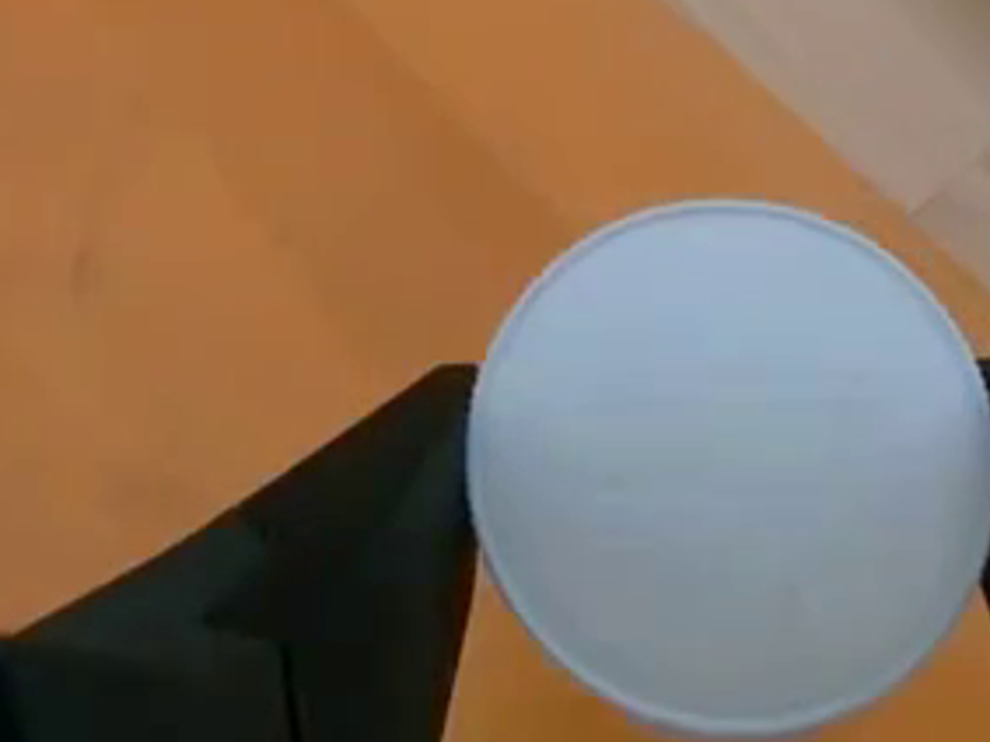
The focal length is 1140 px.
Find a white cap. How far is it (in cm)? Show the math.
Location: (732, 481)
Edges: (543, 275), (924, 656)
Size in pixels = sqrt((924 - 543)^2 + (656 - 275)^2) = 539 px
Actual size ≈ 4.5 cm
Depth = focal length * actual size / size in pixels = 1140 * 4.5 / 539 = 9.5 cm
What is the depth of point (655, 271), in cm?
10.0
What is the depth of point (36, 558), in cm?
17.8
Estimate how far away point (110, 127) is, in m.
0.213
